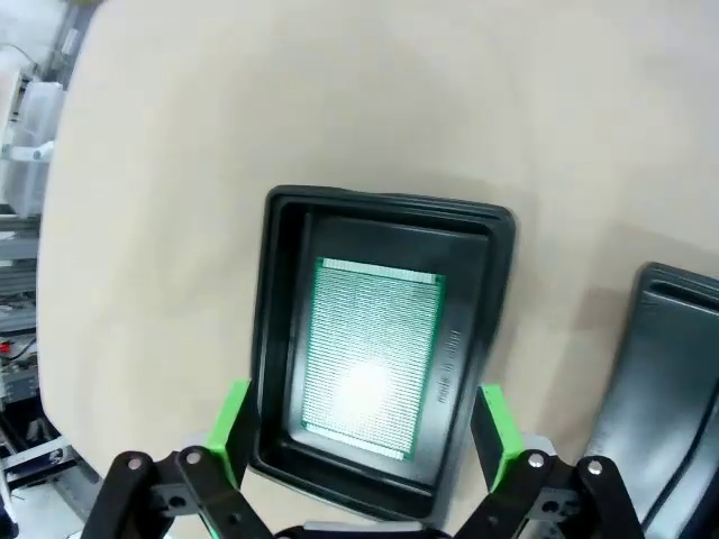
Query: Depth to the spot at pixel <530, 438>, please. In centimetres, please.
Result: I'd estimate 11 centimetres.
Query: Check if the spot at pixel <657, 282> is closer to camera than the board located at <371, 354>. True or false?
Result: true
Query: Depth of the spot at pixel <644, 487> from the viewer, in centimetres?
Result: Approximately 18 centimetres.
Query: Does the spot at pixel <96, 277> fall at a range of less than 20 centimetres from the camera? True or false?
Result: false
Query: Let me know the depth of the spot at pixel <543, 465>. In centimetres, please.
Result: I'd say 9 centimetres.
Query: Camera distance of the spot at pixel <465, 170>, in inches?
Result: It's about 8 inches away.
